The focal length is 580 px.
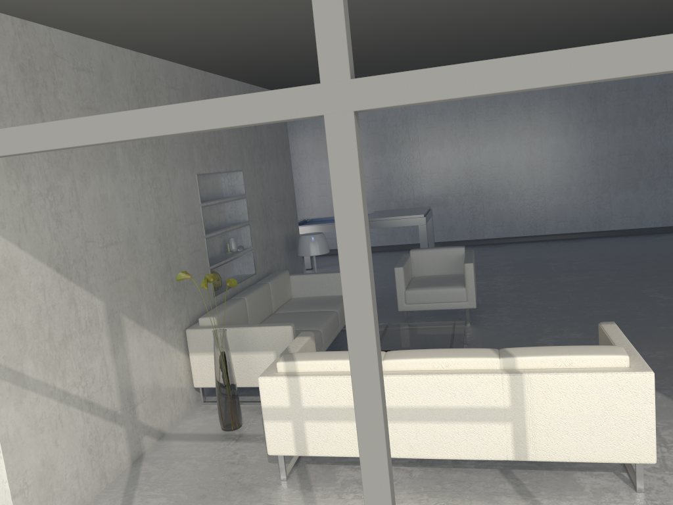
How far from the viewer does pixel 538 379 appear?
2.70 meters

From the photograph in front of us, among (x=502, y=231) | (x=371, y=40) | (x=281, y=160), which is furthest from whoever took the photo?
(x=502, y=231)

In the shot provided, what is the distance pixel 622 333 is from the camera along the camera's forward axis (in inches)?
123

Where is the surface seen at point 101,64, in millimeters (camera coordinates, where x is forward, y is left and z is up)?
(3458, 1394, 1113)

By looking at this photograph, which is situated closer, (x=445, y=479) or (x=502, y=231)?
(x=445, y=479)

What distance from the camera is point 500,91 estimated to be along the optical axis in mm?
865

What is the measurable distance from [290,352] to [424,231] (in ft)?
15.5

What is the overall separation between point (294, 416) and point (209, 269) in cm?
194

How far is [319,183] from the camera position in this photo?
10508mm

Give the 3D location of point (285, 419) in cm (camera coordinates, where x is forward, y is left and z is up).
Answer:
(304, 27, -87)

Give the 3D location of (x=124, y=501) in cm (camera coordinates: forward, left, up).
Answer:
(308, 112, -132)

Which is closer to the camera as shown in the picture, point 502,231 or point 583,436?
point 583,436

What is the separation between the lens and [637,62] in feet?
2.68

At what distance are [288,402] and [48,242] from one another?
147 centimetres

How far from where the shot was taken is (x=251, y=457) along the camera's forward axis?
11.2 ft

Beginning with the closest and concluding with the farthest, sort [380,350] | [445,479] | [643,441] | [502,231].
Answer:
[380,350], [643,441], [445,479], [502,231]

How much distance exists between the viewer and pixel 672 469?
2.85m

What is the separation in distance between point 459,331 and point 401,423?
78.6 inches

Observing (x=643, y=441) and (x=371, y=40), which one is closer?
(x=643, y=441)

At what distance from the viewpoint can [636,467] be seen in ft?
8.79

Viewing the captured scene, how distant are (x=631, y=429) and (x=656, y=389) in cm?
133

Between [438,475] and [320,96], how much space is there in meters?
2.57

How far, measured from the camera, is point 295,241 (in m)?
6.80
